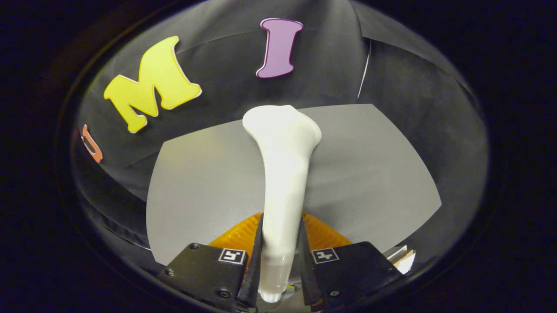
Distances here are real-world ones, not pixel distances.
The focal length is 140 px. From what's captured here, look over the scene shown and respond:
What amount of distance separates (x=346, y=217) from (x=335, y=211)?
15mm

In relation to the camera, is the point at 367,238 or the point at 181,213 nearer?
the point at 367,238

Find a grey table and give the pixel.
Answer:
[370,174]

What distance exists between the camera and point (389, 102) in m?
0.342

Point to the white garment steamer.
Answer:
(283,174)

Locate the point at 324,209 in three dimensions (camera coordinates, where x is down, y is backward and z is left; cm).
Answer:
(6.2, -13.5, -4.5)

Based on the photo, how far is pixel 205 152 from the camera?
20.9 cm

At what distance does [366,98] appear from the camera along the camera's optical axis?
0.430 m

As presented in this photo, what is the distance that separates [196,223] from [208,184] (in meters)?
0.064

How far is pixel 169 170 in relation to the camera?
0.187 meters

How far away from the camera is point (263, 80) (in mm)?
391

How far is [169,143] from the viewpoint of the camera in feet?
0.805

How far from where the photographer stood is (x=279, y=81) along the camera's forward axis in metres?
0.411

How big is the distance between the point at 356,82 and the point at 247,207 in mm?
581

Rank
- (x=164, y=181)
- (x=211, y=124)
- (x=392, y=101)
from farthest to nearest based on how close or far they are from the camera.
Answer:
(x=211, y=124)
(x=392, y=101)
(x=164, y=181)

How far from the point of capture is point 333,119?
0.762ft

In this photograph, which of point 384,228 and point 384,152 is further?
point 384,152

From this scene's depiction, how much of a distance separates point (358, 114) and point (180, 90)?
49.6 cm

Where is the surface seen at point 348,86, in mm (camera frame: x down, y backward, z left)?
(-320, -426, -254)
